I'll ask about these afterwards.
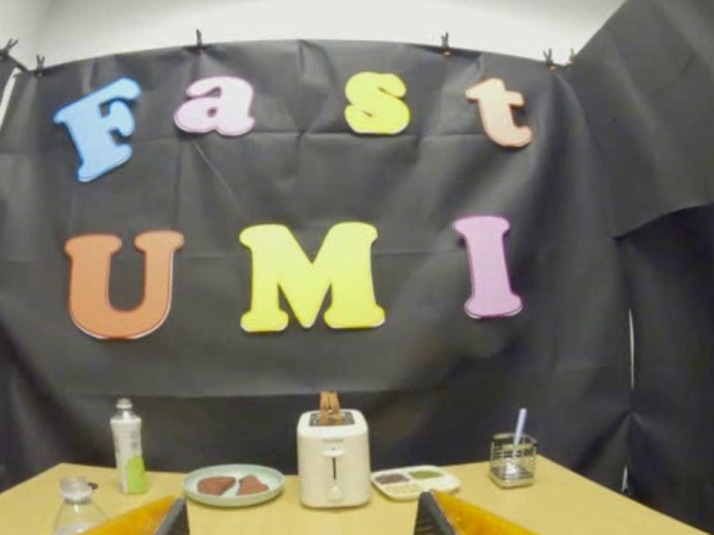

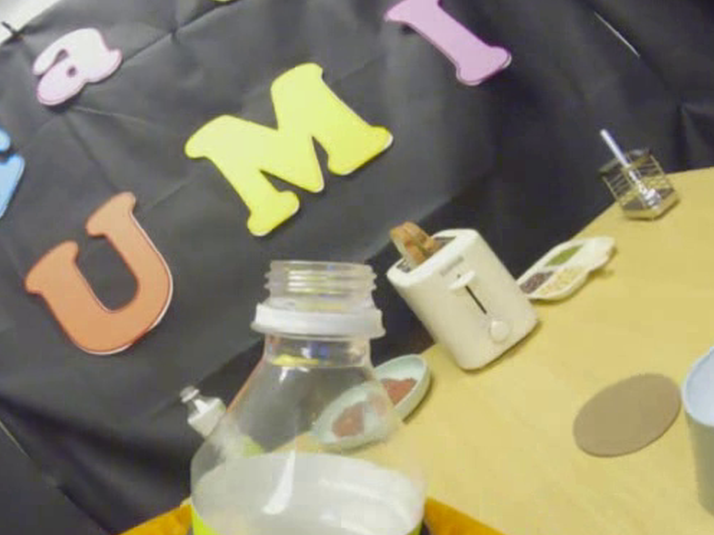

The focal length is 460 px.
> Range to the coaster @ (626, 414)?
322 millimetres
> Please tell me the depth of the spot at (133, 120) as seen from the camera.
846 millimetres
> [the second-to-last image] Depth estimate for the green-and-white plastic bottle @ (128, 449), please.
724 millimetres
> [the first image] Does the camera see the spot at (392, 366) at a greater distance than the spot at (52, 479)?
Yes
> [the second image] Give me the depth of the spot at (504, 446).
397 millimetres
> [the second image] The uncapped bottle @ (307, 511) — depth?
84 millimetres
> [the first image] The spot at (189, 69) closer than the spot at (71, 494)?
No
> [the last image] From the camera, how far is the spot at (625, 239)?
712 millimetres
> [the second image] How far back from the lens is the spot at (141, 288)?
820 millimetres
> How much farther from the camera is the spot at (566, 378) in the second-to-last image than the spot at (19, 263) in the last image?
321 millimetres
